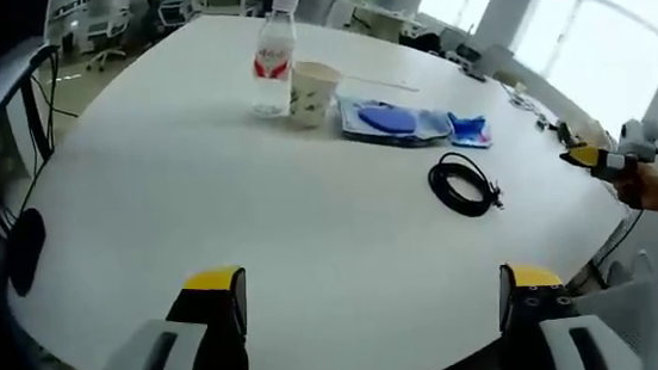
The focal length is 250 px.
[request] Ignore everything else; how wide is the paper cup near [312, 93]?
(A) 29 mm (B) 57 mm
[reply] B
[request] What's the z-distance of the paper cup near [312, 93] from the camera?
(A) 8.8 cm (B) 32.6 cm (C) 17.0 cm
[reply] B
